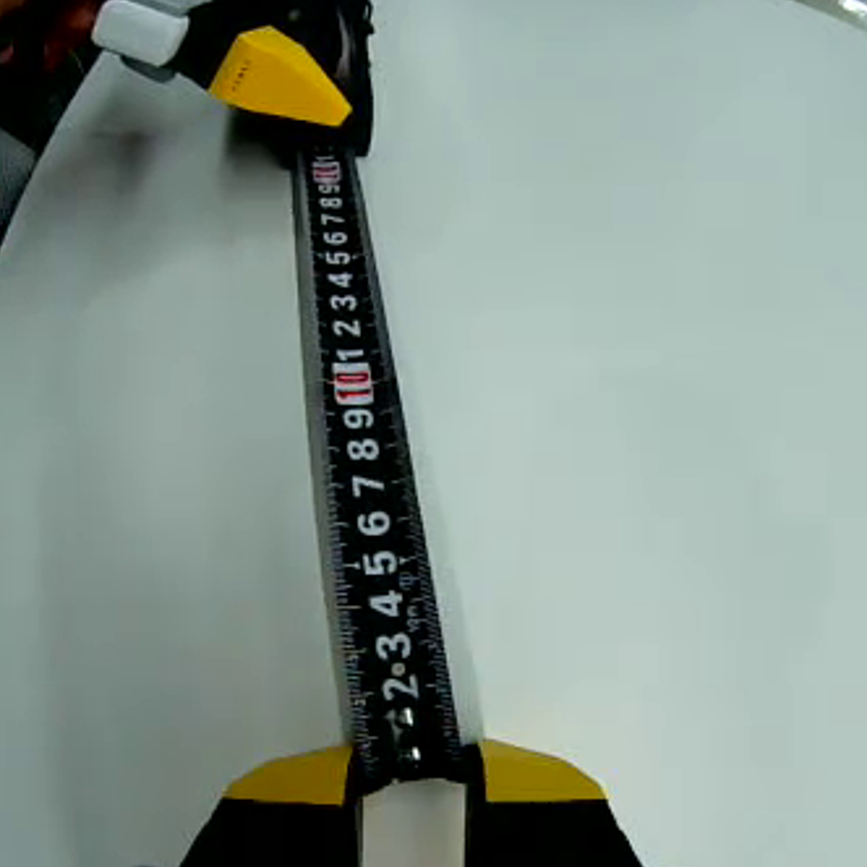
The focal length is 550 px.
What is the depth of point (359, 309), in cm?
15.0
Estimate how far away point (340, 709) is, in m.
0.128
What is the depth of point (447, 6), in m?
0.243
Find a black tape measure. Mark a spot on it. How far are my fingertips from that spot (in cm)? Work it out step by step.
Where the fingertips would meet: at (436, 721), depth ~ 12.5 cm
Black tape measure: at (385, 609), depth ~ 11.6 cm
Ahead = object depth - fingertip depth = 11.6 - 12.5 = -0.9 cm
Right of the fingertips ~ -1.2 cm
Down from the fingertips ~ -3.1 cm
Distance = sqrt(ahead**2 + right**2 + down**2) = sqrt((-0.9)**2 + (-1.2)**2 + (-3.1)**2) = 3.4 cm
